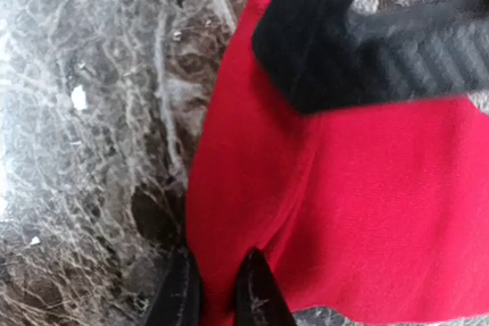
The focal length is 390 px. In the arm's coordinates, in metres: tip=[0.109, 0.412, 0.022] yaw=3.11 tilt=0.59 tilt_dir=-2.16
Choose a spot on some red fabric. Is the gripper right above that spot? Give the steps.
Red fabric: at (417, 212)
Spot straight below the gripper: (217, 270)
Offset right in the image ≈ 0.068 m
Offset up in the image ≈ 0.001 m
Image right, in the arm's axes = (cos(yaw), sin(yaw)) = (cos(3.11), sin(3.11)) = (-1.000, 0.032)
Image up, in the arm's axes = (-sin(yaw), cos(yaw)) = (-0.032, -1.000)
Move = offset right * image right + offset up * image up = 0.068 * (-1.000, 0.032) + 0.001 * (-0.032, -1.000) = (-0.068, 0.001) m
Goal = tip + move = (0.109, 0.412) + (-0.068, 0.001) = (0.041, 0.413) m
Distance to move = sqrt((-0.068)^2 + 0.001^2) = 0.068 m
Lined up (within 0.02 m)? 0.068 >= 0.02, so no
